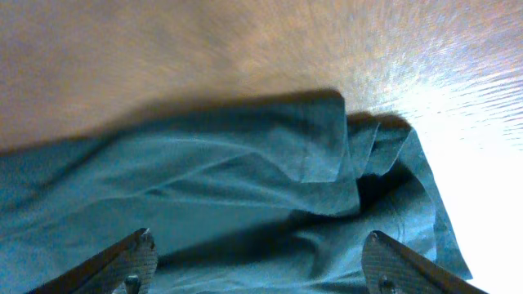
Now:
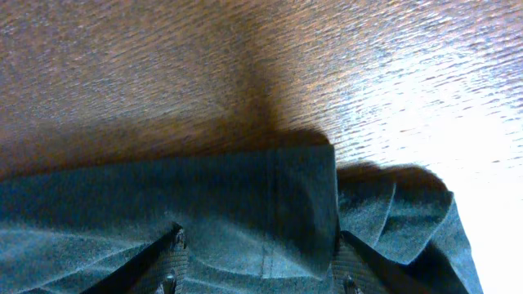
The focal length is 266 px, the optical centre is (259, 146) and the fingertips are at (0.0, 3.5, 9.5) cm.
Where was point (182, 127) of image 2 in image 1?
[259, 85]
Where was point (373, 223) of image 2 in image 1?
[366, 142]
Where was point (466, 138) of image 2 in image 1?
[420, 96]
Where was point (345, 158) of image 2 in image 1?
[352, 108]
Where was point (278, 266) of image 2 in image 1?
[313, 167]
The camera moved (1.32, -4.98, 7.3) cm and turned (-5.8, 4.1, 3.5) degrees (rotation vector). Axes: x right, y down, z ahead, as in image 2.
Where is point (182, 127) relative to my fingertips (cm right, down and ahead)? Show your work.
Same point in image 1: (259, 85)
Lens distortion: small
With the camera's turn undone = (259, 85) rotated by (5.8, -4.1, -3.5) degrees = (235, 56)
Parallax in y = 56 − 127 = -71 px
Pixels from centre = 56 − 146 = -90 px
Depth = (focal length × move down − pixels from centre × move ahead) ÷ parallax = (266 × (-4.98) − (-90) × 7.3) ÷ (-71) = (-1324.68 − (-657)) ÷ (-71) = -667.68 ÷ (-71) = 9.4 cm
Right of the camera = (x − centre x) × depth ÷ focal length = (182 − 259) × 9.4 ÷ 266 = -2.7 cm
Down from the camera = (y − centre y) × depth ÷ focal length = (127 − 146) × 9.4 ÷ 266 = -0.7 cm
From the fingertips = (right, down, depth) − fingertips = (-2.7, -0.7, 9.4) − (0.0, 3.5, 9.5) = (-2.7, -4.2, -0.1) cm
Between the fingers? no
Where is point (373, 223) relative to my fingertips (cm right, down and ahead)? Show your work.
Same point in image 1: (366, 142)
Lens distortion: small
With the camera's turn undone = (366, 142) rotated by (5.8, -4.1, -3.5) degrees = (344, 110)
Parallax in y = 110 − 223 = -113 px
Pixels from centre = 110 − 146 = -36 px
Depth = (focal length × move down − pixels from centre × move ahead) ÷ parallax = (266 × (-4.98) − (-36) × 7.3) ÷ (-113) = (-1324.68 − (-262.8)) ÷ (-113) = -1061.88 ÷ (-113) = 9.4 cm
Right of the camera = (x − centre x) × depth ÷ focal length = (373 − 259) × 9.4 ÷ 266 = 4.0 cm
Down from the camera = (y − centre y) × depth ÷ focal length = (223 − 146) × 9.4 ÷ 266 = 2.7 cm
From the fingertips = (right, down, depth) − fingertips = (4.0, 2.7, 9.4) − (0.0, 3.5, 9.5) = (4.0, -0.8, -0.1) cm
Between the fingers? maybe
